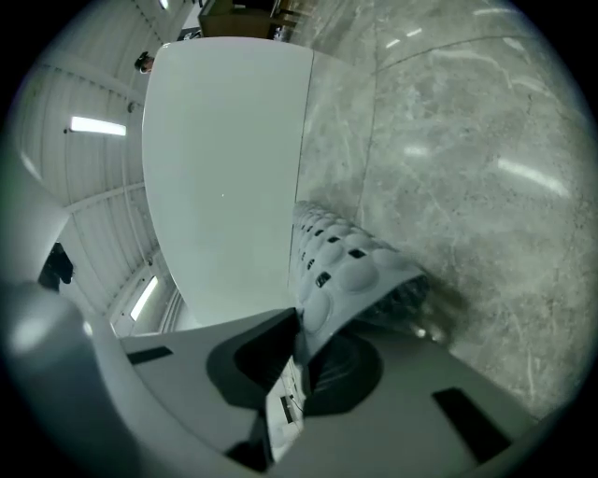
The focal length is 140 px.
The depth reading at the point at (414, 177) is 12 centimetres.
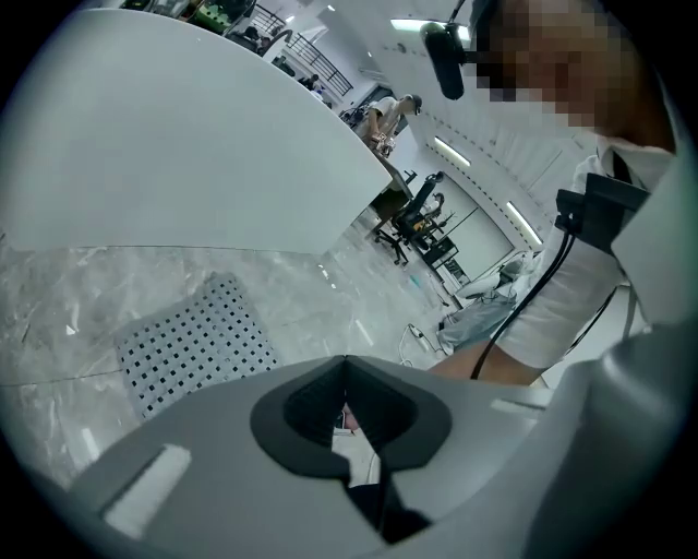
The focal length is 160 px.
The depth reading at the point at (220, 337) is 33 centimetres.
